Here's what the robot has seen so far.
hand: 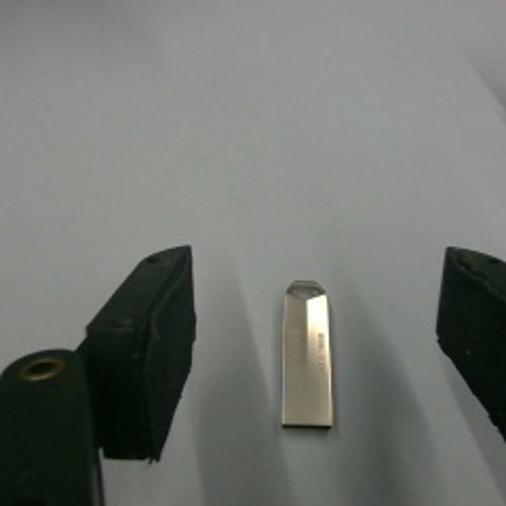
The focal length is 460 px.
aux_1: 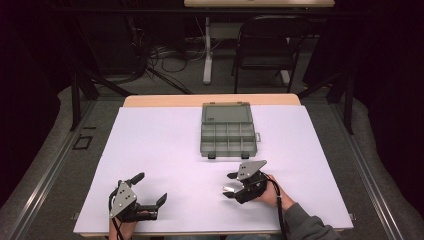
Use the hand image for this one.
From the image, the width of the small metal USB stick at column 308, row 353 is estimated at 0.012 metres.
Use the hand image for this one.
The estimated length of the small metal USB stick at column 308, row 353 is 0.038 metres.
